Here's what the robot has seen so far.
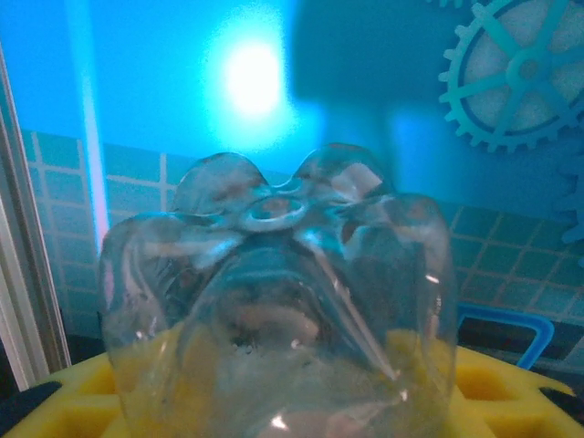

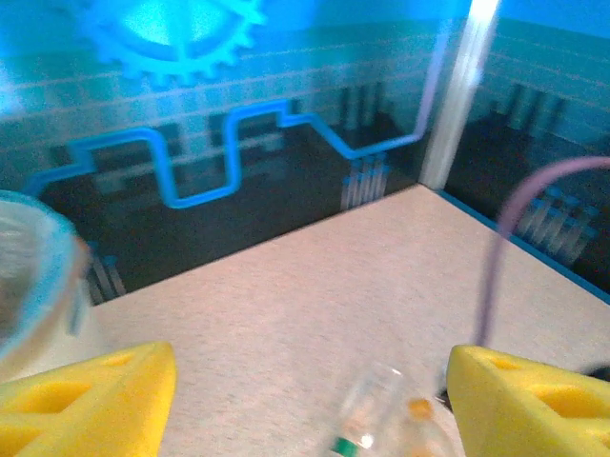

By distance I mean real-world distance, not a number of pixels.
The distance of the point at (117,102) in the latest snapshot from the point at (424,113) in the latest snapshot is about 64 cm.
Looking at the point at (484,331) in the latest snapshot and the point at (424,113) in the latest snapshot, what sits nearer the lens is the point at (484,331) in the latest snapshot.
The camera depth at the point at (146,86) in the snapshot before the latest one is 27 cm.
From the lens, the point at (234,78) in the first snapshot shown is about 27 cm away.
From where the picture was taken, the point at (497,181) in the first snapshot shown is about 30 cm away.
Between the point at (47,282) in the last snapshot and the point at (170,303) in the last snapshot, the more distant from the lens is the point at (170,303) in the last snapshot.
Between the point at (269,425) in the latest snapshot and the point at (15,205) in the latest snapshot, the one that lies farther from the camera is the point at (269,425) in the latest snapshot.
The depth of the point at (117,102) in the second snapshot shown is 49 cm.
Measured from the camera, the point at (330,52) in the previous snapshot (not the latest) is 26 cm away.
